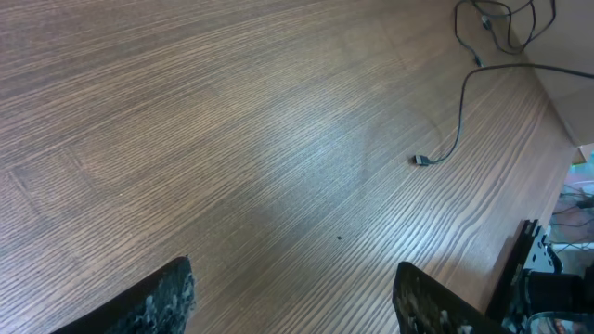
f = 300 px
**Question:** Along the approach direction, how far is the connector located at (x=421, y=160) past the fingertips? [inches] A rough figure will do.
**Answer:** 13 in.

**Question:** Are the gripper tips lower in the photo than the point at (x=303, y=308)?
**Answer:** No.

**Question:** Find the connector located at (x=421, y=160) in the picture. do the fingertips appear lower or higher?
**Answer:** Lower.

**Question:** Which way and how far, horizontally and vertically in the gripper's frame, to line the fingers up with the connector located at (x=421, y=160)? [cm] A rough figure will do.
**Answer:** 18 cm to the right / 11 cm down.

